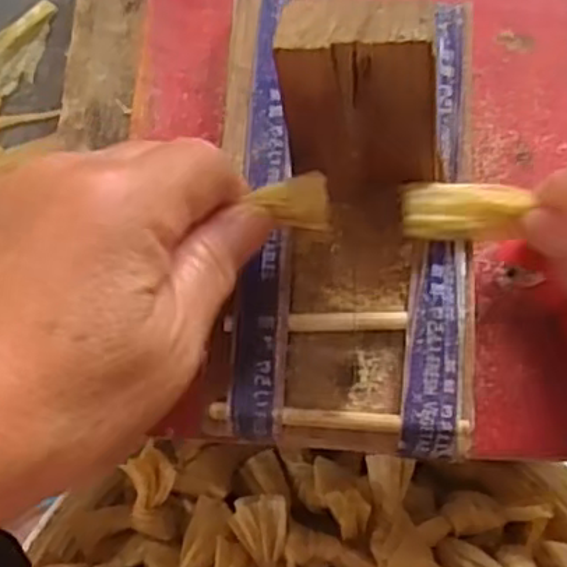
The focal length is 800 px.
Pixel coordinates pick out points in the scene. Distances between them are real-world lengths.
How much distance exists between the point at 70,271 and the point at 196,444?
180mm

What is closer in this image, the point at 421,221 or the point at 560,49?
the point at 421,221

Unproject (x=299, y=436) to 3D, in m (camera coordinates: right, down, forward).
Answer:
(0.005, 0.049, 0.256)

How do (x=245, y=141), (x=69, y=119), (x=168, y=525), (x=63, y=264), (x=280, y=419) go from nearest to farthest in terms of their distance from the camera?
(x=63, y=264) → (x=280, y=419) → (x=245, y=141) → (x=69, y=119) → (x=168, y=525)

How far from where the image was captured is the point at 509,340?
27.6 cm

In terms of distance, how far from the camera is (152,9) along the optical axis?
313 millimetres

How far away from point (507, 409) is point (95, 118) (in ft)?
0.628

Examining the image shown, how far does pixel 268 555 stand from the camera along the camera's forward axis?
1.070 ft

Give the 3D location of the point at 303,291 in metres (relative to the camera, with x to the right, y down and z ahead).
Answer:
(0.007, 0.003, 0.264)

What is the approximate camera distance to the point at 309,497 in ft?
1.108

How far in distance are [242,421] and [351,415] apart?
0.034m

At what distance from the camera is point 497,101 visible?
0.978 ft

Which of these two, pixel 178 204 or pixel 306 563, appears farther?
pixel 306 563

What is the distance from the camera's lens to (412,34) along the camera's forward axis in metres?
0.206

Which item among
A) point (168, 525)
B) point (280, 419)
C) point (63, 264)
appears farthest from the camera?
point (168, 525)

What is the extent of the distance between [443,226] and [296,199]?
1.98 inches

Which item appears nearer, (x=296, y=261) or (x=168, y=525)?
(x=296, y=261)

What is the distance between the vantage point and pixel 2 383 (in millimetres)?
182

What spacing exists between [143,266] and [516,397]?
5.62 inches

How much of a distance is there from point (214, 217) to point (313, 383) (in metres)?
0.065

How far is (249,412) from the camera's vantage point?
251mm

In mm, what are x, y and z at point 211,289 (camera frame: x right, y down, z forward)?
(-20, 2, 221)

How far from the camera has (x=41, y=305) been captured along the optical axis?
0.188 meters
